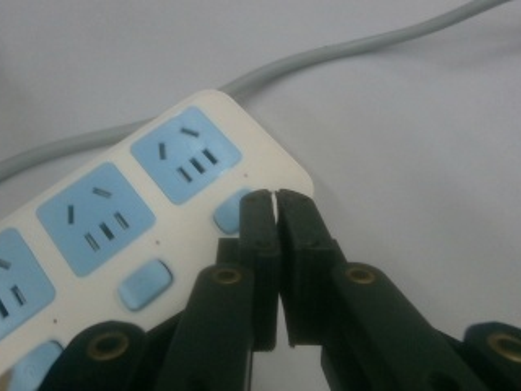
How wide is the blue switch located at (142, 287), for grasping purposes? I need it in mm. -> Approximately 11 mm.
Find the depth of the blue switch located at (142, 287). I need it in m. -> Approximately 0.122 m.
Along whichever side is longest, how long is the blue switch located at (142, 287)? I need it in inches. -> Approximately 0.7 in.
